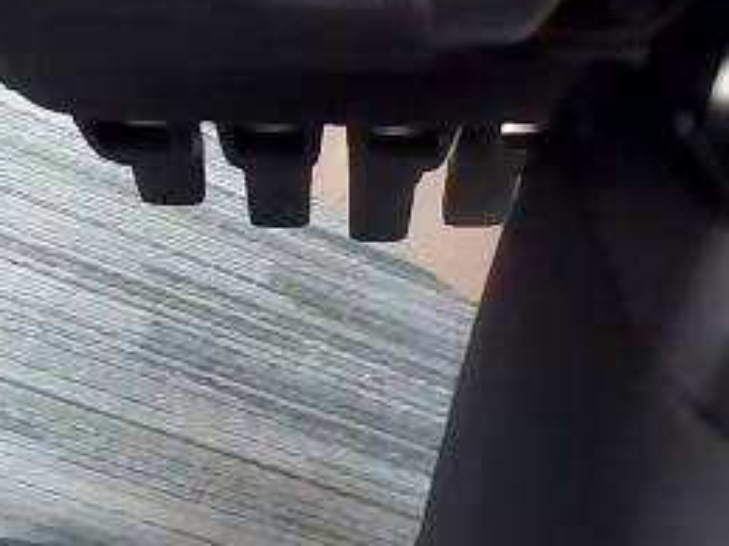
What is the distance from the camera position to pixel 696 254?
39 mm

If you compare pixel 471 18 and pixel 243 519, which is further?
pixel 243 519

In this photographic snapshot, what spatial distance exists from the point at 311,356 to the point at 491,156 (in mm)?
527

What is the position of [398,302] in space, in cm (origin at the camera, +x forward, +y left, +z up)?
(65.3, -2.7, -2.4)

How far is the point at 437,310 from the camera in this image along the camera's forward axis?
659 mm

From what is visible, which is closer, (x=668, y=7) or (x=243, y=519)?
(x=668, y=7)

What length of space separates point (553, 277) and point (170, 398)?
0.57 metres

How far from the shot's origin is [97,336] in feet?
1.93

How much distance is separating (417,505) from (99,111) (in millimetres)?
576

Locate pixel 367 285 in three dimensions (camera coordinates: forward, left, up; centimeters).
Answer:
(65.0, -0.2, -1.1)

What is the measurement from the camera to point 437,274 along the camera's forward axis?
2.010 ft

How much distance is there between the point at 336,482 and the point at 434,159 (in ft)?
1.72

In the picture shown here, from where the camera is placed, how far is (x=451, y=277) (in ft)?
1.99

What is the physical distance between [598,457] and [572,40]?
26 mm

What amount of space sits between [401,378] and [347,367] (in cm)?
4.3

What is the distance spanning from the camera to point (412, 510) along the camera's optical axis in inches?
24.12

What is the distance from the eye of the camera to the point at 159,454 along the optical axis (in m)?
0.58

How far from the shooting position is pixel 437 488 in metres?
0.07

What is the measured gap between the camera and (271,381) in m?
0.61

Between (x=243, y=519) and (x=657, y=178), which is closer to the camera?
(x=657, y=178)

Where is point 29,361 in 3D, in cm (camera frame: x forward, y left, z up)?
(57.1, 23.2, -6.2)
